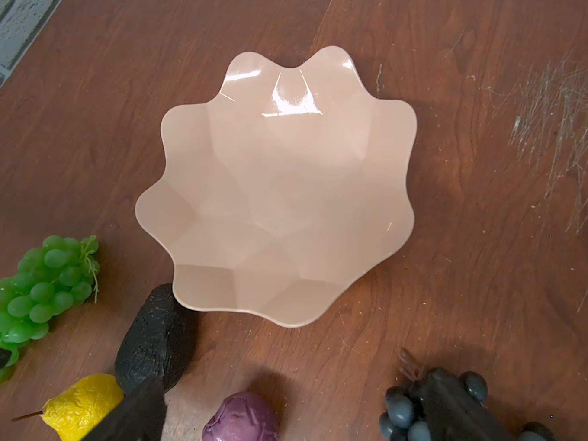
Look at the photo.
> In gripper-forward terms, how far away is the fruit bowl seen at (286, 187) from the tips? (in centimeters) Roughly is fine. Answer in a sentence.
Looking down the gripper's axis, the fingertips are behind the fruit bowl seen at (286, 187) by 24 cm.
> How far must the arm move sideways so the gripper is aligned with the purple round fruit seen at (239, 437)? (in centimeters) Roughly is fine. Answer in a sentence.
Compared with the fingertips, the purple round fruit seen at (239, 437) sits off to the side by 4 cm to the left.
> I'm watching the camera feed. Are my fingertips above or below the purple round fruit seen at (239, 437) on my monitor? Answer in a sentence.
The fingertips appear above the purple round fruit seen at (239, 437) in the photo.
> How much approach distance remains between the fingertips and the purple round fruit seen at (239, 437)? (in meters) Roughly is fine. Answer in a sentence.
The along-axis distance from the fingertips to the purple round fruit seen at (239, 437) works out to 0.06 m.
